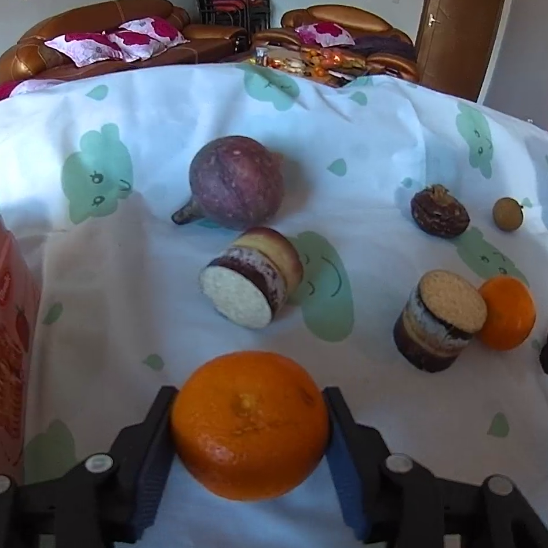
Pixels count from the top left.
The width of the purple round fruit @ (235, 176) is 4.6 cm.
